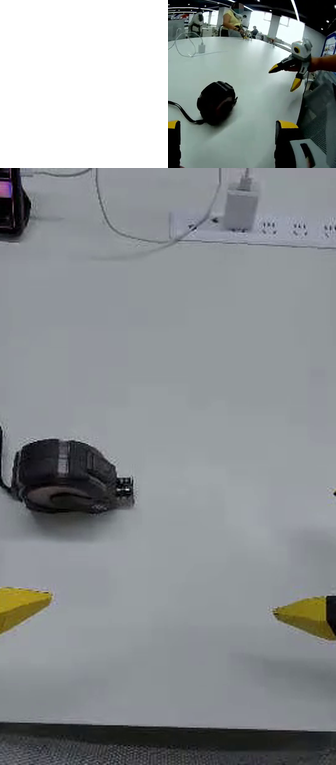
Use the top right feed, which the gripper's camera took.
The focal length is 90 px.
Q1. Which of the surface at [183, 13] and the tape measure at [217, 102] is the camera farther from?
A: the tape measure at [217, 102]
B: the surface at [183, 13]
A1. B: the surface at [183, 13]

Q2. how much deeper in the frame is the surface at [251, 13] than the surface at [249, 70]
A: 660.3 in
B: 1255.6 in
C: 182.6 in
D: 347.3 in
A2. C: 182.6 in

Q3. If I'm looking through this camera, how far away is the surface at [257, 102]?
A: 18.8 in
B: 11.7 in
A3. B: 11.7 in

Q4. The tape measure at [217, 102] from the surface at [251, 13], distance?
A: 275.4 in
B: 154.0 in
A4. A: 275.4 in

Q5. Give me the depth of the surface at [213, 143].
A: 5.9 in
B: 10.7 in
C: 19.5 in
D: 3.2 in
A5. A: 5.9 in

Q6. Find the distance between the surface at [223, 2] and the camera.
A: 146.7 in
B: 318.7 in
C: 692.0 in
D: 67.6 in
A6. A: 146.7 in

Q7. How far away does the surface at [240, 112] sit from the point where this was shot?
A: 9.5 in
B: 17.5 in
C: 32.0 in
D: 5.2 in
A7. A: 9.5 in

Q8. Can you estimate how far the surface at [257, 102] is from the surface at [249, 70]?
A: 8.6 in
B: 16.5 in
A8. A: 8.6 in

